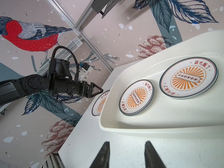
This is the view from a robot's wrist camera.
Query: which way to nudge the arm for the cream-white plastic bin located at (x=179, y=130), left or right
Result: right
Query: How far is the cream-white plastic bin located at (x=179, y=130) beyond where the jaws currently end, along the gripper axis, in centimetres? Roughly is fine.
Result: 9
